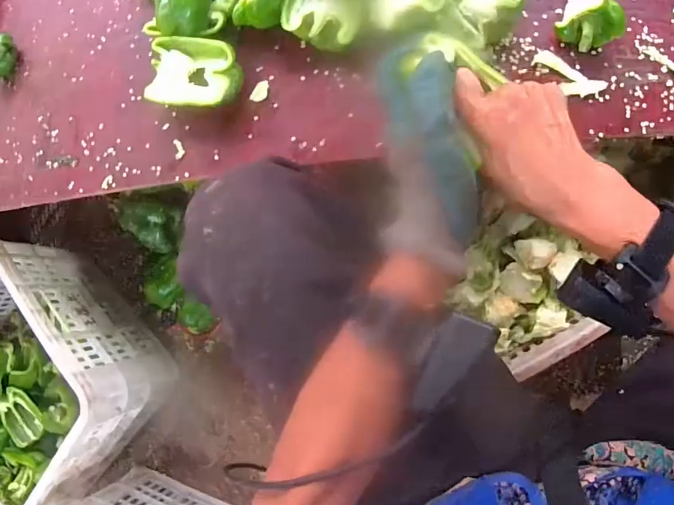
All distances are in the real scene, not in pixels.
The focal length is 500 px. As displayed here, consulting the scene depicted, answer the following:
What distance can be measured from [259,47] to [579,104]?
0.321 meters

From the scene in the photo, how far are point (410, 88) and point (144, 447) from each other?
0.838 meters

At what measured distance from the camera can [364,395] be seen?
318mm

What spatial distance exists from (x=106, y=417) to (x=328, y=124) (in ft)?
1.804

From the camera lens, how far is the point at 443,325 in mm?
314

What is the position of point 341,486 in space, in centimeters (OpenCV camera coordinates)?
(0.0, 16.0, 31.2)

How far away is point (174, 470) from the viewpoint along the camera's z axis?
2.765 ft

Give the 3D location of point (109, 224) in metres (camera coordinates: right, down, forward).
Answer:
(-0.448, -0.048, 0.898)

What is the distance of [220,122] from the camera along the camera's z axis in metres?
0.476

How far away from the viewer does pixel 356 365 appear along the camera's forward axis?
12.60 inches

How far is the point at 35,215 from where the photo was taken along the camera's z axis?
3.086 ft

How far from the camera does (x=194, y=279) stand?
14.55 inches

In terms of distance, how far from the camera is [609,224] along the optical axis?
268 millimetres

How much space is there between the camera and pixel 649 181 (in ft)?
2.025

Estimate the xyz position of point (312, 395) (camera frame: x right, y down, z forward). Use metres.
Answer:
(-0.018, 0.099, 0.332)

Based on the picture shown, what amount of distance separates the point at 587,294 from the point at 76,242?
3.048 feet
